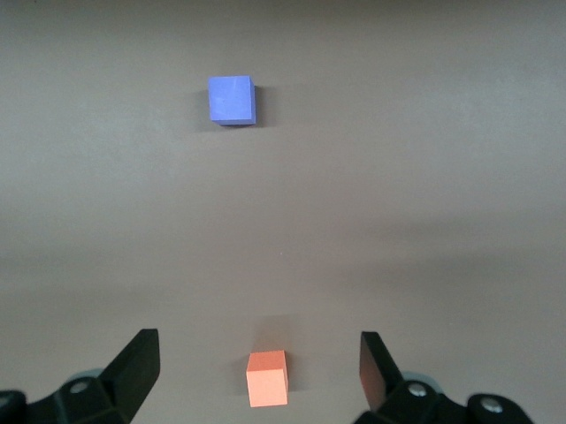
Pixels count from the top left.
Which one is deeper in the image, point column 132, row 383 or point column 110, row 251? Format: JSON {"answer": "point column 110, row 251"}
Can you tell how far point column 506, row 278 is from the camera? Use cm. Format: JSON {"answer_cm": 58.0}
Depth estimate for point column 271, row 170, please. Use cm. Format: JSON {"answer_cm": 55.8}
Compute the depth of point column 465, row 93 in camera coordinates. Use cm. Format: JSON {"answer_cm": 53.6}
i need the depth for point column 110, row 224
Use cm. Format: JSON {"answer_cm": 57.5}
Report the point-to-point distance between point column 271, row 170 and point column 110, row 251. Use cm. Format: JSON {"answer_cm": 30.7}
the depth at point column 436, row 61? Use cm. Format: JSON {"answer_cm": 53.0}
